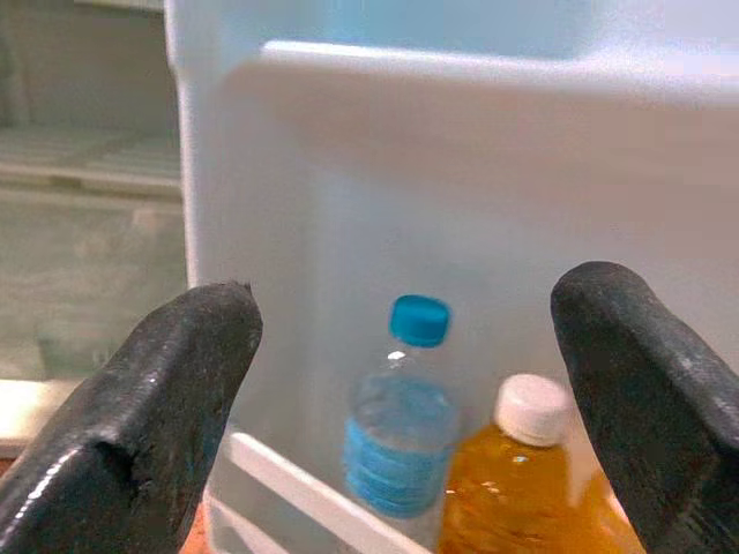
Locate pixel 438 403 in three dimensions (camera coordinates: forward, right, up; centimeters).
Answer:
(21.8, 3.5, -6.3)

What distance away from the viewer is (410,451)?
0.22m

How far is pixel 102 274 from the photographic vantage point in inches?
18.79

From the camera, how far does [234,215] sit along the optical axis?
8.79 inches

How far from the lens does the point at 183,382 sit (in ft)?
0.22

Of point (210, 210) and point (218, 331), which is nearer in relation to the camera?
point (218, 331)

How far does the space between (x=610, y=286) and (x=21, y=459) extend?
0.09 meters

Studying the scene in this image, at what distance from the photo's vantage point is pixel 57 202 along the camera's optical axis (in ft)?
1.45

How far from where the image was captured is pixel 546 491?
7.64 inches

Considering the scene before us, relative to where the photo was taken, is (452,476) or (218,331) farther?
(452,476)

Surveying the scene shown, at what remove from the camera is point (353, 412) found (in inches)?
9.60

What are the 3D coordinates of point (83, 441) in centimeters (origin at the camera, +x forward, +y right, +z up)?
(5.4, -3.3, -2.0)

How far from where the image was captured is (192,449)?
0.07 meters

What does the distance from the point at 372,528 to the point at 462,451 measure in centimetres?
5.5

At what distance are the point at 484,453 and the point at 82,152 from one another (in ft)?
1.59

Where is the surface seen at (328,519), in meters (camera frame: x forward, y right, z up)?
(0.230, -0.018, -0.125)

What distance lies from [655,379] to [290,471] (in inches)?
8.22

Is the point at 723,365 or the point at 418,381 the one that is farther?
the point at 418,381

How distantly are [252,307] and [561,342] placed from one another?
0.215 ft

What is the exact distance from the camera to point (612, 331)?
0.08 metres
